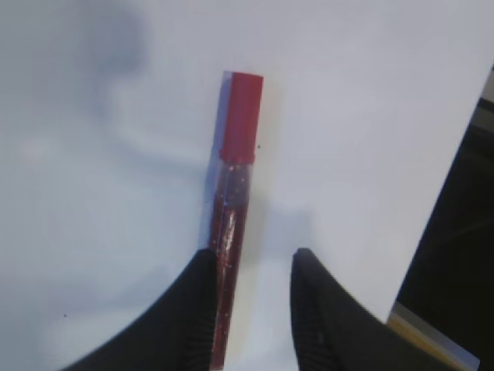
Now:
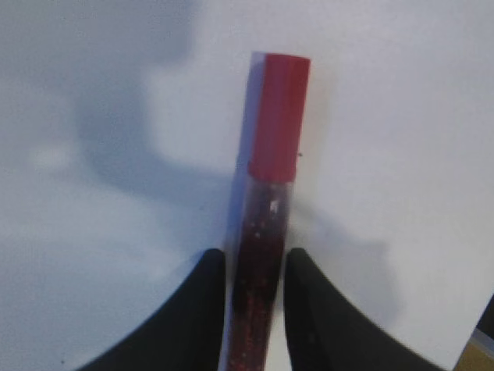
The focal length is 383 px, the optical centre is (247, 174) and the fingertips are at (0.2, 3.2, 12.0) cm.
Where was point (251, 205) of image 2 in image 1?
[221, 182]
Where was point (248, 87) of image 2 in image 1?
[220, 96]
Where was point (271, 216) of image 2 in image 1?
[236, 190]
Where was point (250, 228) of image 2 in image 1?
[219, 199]
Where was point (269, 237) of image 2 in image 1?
[234, 208]
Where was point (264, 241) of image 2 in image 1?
[230, 210]
